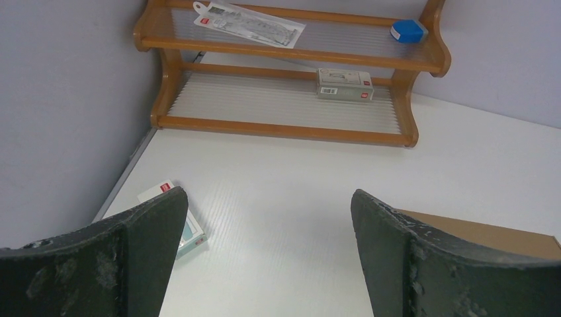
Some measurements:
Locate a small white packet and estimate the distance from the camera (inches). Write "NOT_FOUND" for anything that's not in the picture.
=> (192,231), 16.1 in
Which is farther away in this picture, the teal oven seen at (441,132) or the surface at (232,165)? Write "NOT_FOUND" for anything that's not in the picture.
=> NOT_FOUND
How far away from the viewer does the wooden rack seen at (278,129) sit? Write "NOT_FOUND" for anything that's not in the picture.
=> 21.0 in
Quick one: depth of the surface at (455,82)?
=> 24.0 in
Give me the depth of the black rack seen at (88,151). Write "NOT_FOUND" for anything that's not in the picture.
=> NOT_FOUND
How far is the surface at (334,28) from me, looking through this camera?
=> 20.0 in
